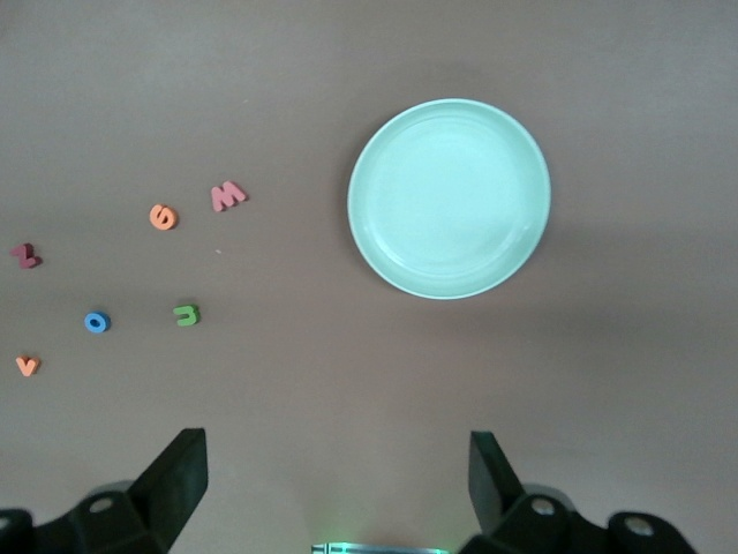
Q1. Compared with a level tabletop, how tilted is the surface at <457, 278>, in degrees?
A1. 32

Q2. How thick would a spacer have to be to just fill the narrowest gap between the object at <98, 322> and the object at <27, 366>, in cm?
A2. 8.8

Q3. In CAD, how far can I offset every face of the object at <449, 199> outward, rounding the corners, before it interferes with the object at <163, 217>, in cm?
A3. 18.8

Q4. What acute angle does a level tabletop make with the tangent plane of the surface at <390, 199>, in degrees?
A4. 6

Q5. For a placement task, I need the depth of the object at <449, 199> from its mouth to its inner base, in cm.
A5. 2.0

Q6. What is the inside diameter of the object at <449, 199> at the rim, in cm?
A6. 18.9

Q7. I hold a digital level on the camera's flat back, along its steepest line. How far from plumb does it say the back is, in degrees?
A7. 72

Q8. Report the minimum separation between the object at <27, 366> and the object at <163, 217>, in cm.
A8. 24.1

